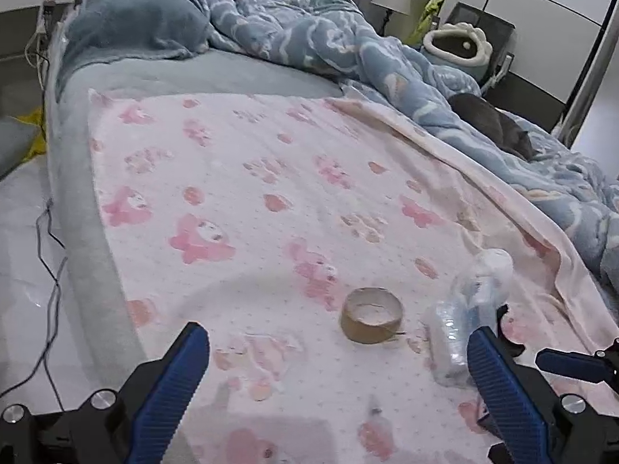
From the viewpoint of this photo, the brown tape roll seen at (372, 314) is 10.3 in away.
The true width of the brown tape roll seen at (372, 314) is 1.9 in.
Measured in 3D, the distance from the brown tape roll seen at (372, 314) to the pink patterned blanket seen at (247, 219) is 6.0 in.
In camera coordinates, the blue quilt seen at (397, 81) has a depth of 25.9 in.
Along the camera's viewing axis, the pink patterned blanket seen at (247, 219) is 13.1 in out.
